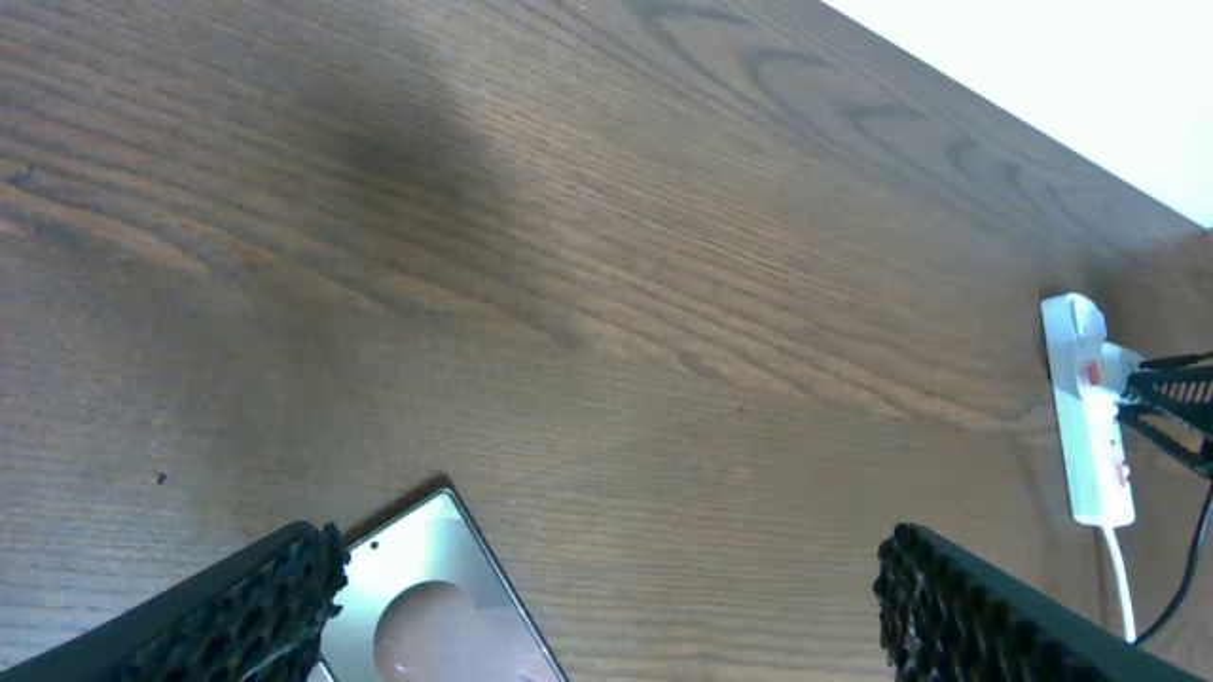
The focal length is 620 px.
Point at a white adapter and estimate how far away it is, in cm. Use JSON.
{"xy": [1092, 366], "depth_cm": 51.8}
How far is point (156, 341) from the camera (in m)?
0.247
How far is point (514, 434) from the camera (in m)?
0.309
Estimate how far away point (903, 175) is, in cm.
52.2
